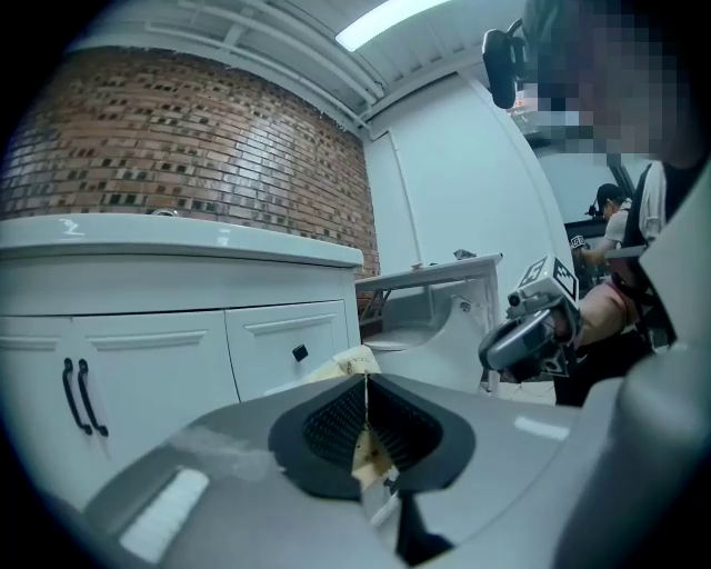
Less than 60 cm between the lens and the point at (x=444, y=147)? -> No
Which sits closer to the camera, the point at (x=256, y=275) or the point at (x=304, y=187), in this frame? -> The point at (x=256, y=275)
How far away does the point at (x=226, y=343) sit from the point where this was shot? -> 23.8 cm
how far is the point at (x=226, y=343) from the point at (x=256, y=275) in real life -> 13.9 cm
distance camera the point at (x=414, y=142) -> 119.8 cm
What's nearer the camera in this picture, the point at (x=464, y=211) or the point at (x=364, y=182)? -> The point at (x=464, y=211)
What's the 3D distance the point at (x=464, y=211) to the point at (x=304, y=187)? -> 108.6 cm
